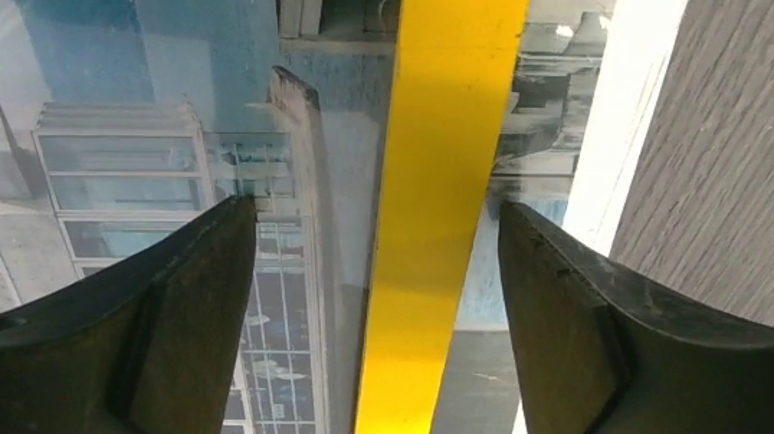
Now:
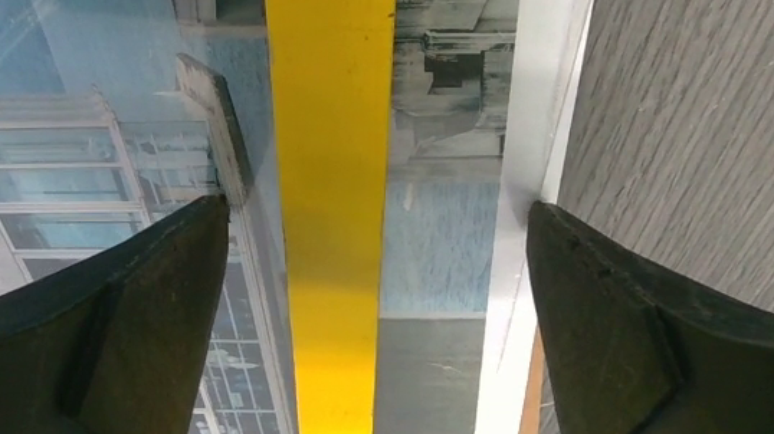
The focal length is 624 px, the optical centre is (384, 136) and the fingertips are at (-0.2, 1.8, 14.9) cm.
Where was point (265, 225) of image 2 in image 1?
[333, 236]
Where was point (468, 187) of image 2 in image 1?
[535, 201]
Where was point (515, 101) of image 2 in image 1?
[594, 122]
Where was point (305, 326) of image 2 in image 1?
[381, 336]
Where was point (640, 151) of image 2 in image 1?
[697, 169]
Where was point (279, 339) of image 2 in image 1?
[331, 350]
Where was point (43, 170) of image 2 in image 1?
[119, 178]
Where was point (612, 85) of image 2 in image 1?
[678, 106]
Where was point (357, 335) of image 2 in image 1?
[432, 345]
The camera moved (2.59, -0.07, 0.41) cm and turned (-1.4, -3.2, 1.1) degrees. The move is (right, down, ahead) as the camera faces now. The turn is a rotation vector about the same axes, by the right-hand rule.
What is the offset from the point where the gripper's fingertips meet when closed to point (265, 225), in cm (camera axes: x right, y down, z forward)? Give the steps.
Match in image 1: (333, 236)
Lens distortion: small
Without the rotation = (333, 236) rotated by (1.4, 3.2, -1.1) degrees = (370, 221)
Shift in x = 370 - 265 = 105 px
Pixels from centre = 370 - 384 = -14 px
Depth = (focal length * move right - pixels from centre * move ahead) / shift = (624 * 2.59 - (-14) * 0.41) / 105 = (1616.16 - (-5.74)) / 105 = 1621.9 / 105 = 15.4 cm
Right of the camera = (x - centre x) * depth / focal length = (265 - 384) * 15.4 / 624 = -2.9 cm
Down from the camera = (y - centre y) * depth / focal length = (225 - 136) * 15.4 / 624 = 2.2 cm
From the fingertips = (right, down, depth) - fingertips = (-2.9, 2.2, 15.4) - (-0.2, 1.8, 14.9) = (-2.7, 0.4, 0.5) cm
Would the fingertips close on that exact spot? maybe
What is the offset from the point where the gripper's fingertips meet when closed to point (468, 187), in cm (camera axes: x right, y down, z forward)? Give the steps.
Match in image 1: (535, 201)
Lens distortion: small
Without the rotation = (535, 201) rotated by (1.4, 3.2, -1.1) degrees = (573, 183)
Shift in x = 573 - 468 = 105 px
Pixels from centre = 573 - 384 = 189 px
Depth = (focal length * move right - pixels from centre * move ahead) / shift = (624 * 2.59 - 189 * 0.41) / 105 = (1616.16 - 77.49) / 105 = 1538.67 / 105 = 14.7 cm
Right of the camera = (x - centre x) * depth / focal length = (468 - 384) * 14.7 / 624 = 2.0 cm
Down from the camera = (y - centre y) * depth / focal length = (187 - 136) * 14.7 / 624 = 1.2 cm
From the fingertips = (right, down, depth) - fingertips = (2.0, 1.2, 14.7) - (-0.2, 1.8, 14.9) = (2.2, -0.6, -0.2) cm
Would the fingertips close on that exact spot? maybe
